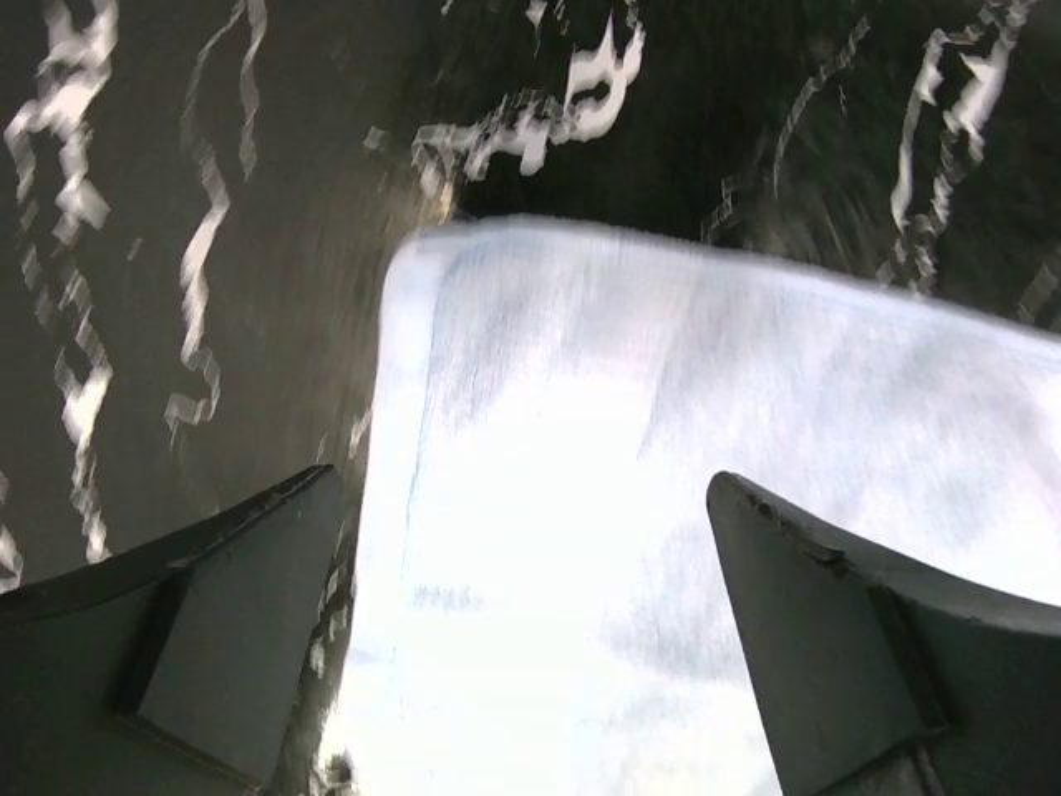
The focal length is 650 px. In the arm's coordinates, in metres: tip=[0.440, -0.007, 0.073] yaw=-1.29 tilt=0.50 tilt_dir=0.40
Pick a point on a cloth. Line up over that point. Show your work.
Cloth: at (576, 373)
Going straight down, the gripper lands at: (538, 405)
Error right in the picture ≈ 0.011 m
Error up in the picture ≈ 0.010 m
Picture right, in the arm's axes = (cos(yaw), sin(yaw)) = (cos(-1.29), sin(-1.29)) = (0.277, -0.961)
Picture up, in the arm's axes = (-sin(yaw), cos(yaw)) = (0.961, 0.277)
Move = error right · picture right + error up · picture up = 0.011 · (0.277, -0.961) + 0.010 · (0.961, 0.277) = (0.013, -0.008) m
Target = tip + move = (0.440, -0.007) + (0.013, -0.008) = (0.453, -0.015) m
Distance to move = √(0.013² + (-0.008)²) = 0.015 m
Already lined up (within 0.02 m)? 0.015 < 0.02, so yes
